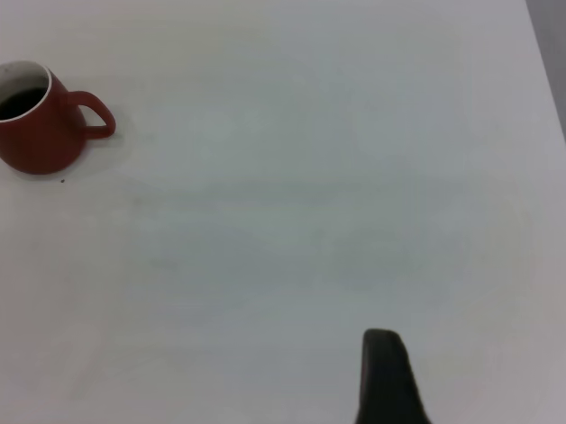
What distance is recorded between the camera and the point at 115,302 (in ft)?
1.63

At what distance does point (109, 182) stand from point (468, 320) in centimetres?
37.0

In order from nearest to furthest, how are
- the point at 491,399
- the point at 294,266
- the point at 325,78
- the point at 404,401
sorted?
the point at 404,401
the point at 491,399
the point at 294,266
the point at 325,78

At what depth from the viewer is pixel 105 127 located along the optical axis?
1.902 ft

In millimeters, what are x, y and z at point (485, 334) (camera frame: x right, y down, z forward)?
(173, 105, 475)

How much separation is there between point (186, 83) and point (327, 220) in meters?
0.24

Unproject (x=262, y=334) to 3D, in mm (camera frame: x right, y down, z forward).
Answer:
(-18, 107, 479)

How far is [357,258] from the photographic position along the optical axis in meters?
0.51

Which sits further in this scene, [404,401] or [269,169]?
[269,169]

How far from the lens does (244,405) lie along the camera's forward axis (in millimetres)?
449

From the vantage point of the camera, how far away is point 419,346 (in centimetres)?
47.1

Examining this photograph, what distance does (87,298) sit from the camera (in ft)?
1.64

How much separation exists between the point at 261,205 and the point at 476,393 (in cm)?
25.4

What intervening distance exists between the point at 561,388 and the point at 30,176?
1.749ft

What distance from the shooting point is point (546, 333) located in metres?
0.47

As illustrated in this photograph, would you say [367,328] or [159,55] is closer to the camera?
[367,328]

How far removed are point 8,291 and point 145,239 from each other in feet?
0.43

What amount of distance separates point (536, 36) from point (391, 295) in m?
0.40

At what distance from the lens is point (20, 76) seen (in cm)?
54.4

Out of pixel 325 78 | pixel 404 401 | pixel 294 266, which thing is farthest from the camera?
pixel 325 78

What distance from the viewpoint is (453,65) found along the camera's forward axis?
63.2cm

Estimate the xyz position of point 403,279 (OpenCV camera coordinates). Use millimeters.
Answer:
(110, 62, 502)

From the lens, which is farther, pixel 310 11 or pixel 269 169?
pixel 310 11
